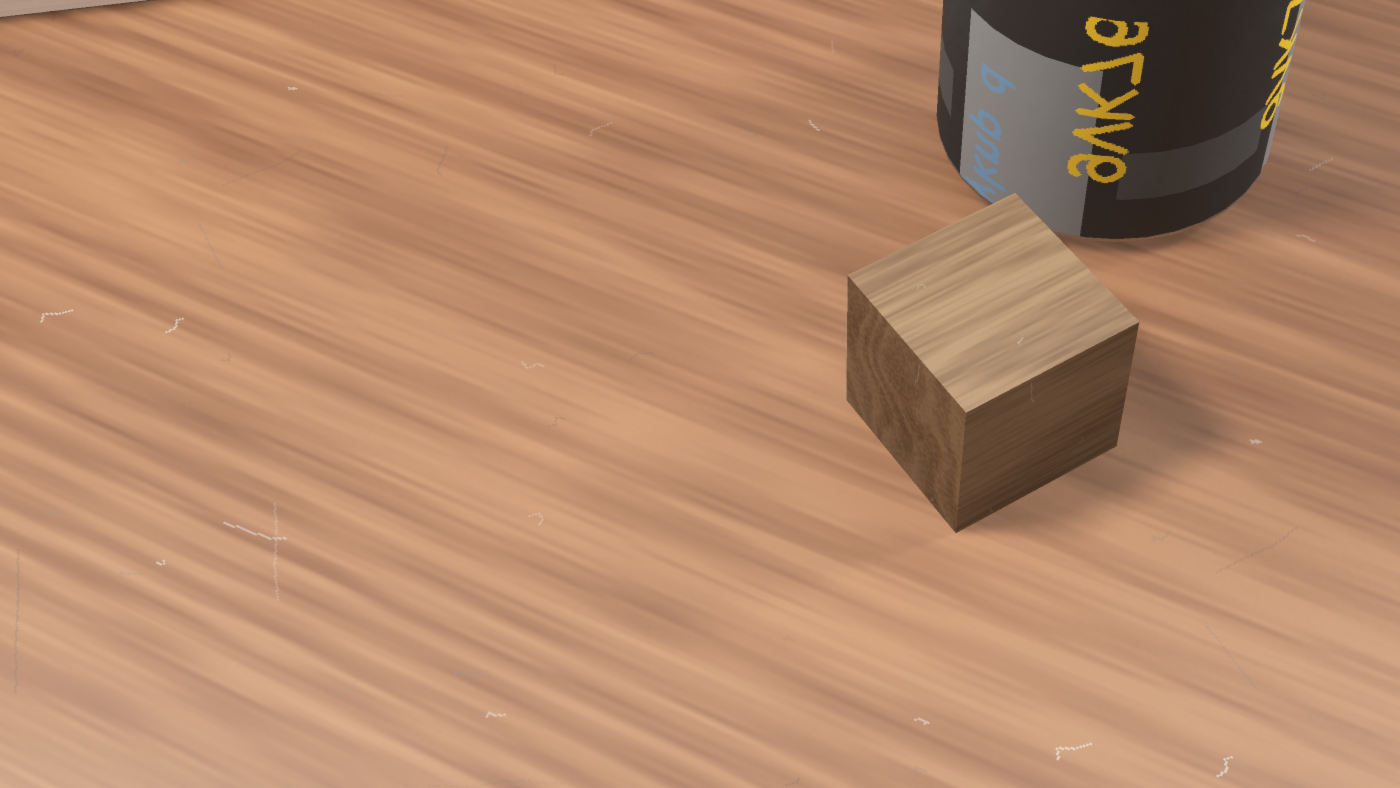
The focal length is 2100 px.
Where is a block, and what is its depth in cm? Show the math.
Location: (987, 360)
Endpoints: (925, 237), (1056, 478)
Span in pixels = √((1056 - 925)² + (478 - 237)²) = 274 px
Real span ≈ 5.5 cm
Distance = focal length · real span / span in pixels = 2100 · 5.5 / 274 = 42.2 cm
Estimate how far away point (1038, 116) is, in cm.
42.7
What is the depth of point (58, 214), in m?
0.474
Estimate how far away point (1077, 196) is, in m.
0.440
